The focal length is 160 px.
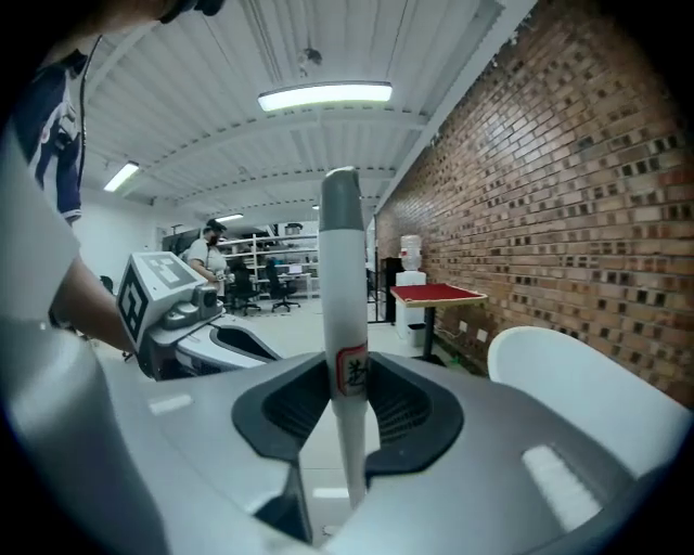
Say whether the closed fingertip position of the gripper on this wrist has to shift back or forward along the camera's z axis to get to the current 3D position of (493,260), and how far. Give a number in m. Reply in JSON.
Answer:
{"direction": "forward", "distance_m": 0.860}

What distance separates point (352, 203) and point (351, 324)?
0.062 meters

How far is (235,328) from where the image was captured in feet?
0.505

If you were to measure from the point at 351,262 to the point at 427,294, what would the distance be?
3.958 ft

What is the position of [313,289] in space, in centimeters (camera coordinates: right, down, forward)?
(-110.3, 51.3, 468.9)

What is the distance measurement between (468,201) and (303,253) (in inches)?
168.63

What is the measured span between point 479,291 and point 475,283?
0.077 metres

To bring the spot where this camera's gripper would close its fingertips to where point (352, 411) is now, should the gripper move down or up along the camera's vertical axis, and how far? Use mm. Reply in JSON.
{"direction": "down", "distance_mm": 41}

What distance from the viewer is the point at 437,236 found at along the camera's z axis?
171.8 cm

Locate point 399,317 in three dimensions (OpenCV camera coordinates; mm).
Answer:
(623, 580, 2034)

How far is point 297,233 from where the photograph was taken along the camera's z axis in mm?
4575

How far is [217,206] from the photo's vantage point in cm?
362.7

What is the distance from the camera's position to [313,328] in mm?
2408

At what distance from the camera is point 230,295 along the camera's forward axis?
10.741ft

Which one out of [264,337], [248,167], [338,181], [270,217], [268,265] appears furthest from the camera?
[270,217]

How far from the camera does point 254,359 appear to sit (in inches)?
4.84

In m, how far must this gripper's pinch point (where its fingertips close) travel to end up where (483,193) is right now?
1.498

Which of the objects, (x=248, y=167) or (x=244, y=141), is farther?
(x=248, y=167)

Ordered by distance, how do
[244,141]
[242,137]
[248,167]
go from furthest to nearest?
1. [248,167]
2. [244,141]
3. [242,137]

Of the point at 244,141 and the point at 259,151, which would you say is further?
the point at 259,151

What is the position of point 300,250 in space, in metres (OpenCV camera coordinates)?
(-1.470, -0.626, 4.592)

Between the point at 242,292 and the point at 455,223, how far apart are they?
4.110 m

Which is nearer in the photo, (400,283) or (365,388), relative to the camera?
(365,388)

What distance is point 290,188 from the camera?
3538mm

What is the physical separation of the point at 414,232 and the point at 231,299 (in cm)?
412.2

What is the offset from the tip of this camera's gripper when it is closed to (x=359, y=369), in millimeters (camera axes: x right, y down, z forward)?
(11, 2, -22)

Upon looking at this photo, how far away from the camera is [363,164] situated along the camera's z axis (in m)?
2.843
